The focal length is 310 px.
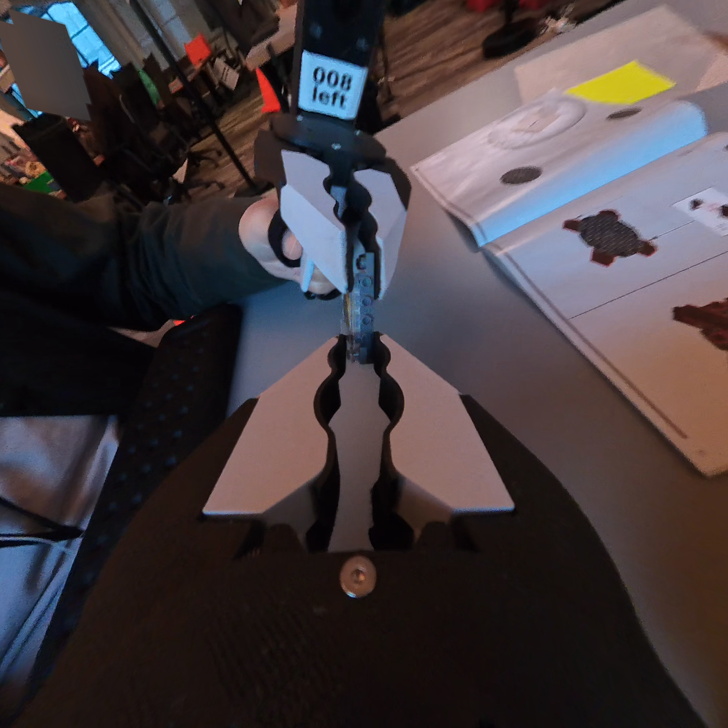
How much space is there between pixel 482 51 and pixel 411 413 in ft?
11.168

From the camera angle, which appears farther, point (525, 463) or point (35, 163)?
point (35, 163)

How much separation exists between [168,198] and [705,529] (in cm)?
386.0

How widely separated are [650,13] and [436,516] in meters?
0.615

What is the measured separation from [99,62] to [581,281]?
7420mm

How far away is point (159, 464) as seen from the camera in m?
0.225

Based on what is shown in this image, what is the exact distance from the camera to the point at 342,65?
0.181m

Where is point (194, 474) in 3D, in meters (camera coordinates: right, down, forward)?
(-0.040, 0.026, 0.071)

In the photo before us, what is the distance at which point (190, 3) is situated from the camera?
4.830m

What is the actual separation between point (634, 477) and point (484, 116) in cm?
42.7

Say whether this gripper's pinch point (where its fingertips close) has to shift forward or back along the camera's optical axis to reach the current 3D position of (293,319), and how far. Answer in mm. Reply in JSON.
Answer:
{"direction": "forward", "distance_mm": 142}

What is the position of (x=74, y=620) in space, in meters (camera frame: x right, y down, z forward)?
(-0.169, 0.150, 0.178)

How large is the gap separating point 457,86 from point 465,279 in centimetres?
294.3

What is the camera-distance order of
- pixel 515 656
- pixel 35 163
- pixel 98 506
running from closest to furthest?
pixel 515 656, pixel 98 506, pixel 35 163

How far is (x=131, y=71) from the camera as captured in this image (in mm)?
2503

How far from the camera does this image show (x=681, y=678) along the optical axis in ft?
0.339

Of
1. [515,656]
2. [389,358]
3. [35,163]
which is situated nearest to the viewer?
[515,656]

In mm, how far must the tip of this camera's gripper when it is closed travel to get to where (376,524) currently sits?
102

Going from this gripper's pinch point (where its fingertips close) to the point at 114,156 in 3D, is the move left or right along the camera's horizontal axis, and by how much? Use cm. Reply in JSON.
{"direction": "left", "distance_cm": 201.5}

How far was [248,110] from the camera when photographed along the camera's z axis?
4510 mm

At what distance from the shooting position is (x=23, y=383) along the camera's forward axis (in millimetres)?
250

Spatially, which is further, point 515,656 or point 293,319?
point 293,319

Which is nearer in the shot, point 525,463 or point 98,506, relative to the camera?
point 525,463

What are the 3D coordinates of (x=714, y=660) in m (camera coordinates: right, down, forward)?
(0.118, 0.100, 0.103)

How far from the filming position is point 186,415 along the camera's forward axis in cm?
24.5

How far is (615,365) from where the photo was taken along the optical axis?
164mm

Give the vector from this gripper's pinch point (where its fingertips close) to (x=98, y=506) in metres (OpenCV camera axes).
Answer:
(-0.194, 0.118, 0.071)
